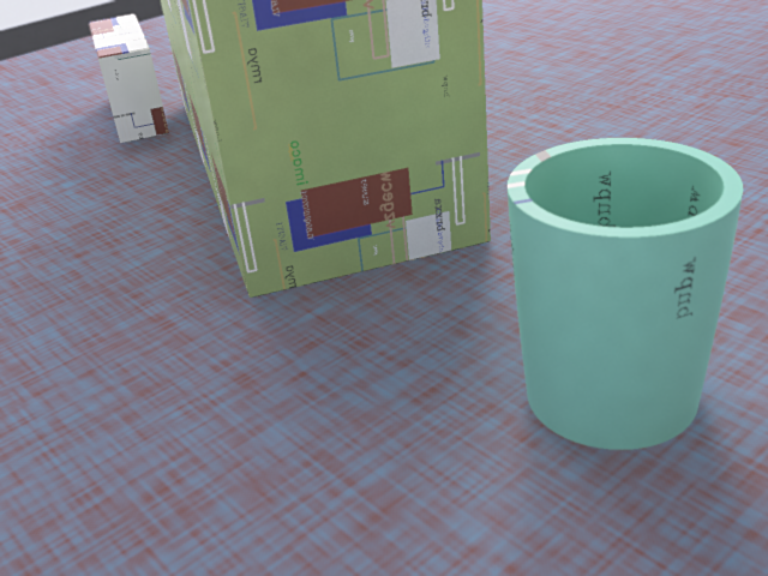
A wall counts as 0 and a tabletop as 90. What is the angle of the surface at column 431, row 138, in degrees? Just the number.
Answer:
0
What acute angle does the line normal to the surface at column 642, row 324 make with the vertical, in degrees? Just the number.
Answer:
86
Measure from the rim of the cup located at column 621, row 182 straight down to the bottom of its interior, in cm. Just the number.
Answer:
6.1
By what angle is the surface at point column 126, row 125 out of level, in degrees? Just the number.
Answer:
90
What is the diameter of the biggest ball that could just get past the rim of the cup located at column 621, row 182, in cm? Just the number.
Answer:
5.0
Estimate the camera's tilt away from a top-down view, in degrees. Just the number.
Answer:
59
